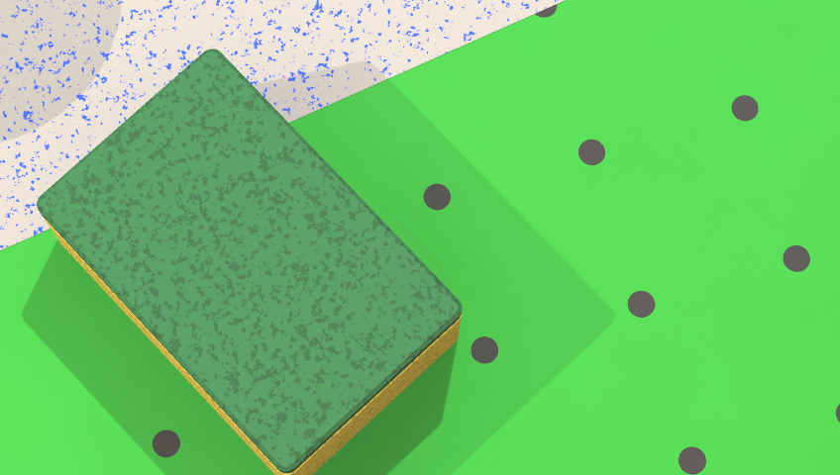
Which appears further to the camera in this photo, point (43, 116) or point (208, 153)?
point (43, 116)

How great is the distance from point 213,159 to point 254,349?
4.8cm

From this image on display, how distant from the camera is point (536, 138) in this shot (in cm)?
59.6

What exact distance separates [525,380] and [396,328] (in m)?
0.051

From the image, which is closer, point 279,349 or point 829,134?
point 279,349

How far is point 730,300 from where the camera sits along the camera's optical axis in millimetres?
587

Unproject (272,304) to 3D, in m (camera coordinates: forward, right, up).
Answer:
(0.547, -0.035, -0.016)

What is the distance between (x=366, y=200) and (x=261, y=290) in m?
0.055

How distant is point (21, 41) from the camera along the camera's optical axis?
0.601 m

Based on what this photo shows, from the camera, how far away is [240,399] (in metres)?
0.542

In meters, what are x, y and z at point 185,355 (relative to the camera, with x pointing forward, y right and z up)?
(0.544, -0.056, -0.028)

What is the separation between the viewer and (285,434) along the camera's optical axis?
540mm

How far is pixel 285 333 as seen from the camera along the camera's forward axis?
1.790 feet

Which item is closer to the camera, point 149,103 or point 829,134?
point 149,103

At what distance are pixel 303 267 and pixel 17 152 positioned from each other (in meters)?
0.094

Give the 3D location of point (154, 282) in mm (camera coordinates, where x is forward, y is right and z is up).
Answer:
(548, -64, -11)

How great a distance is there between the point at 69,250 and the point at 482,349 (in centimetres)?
10.7

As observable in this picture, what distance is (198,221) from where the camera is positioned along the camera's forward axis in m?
0.551

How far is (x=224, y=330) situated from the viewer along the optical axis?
0.546 metres

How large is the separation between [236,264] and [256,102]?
0.134ft

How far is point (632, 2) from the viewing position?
60.5 centimetres
